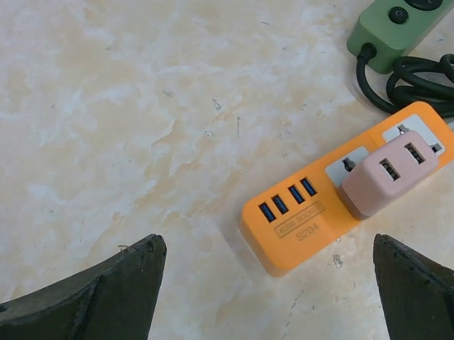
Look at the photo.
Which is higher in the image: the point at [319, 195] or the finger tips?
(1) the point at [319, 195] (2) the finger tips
(1) the point at [319, 195]
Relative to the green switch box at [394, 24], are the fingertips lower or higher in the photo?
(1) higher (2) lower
(2) lower
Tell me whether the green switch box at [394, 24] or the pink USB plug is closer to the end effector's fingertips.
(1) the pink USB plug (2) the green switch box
(1) the pink USB plug
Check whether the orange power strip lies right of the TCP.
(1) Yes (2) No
(1) Yes
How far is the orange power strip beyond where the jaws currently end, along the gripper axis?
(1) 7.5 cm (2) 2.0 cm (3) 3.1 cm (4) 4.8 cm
(4) 4.8 cm
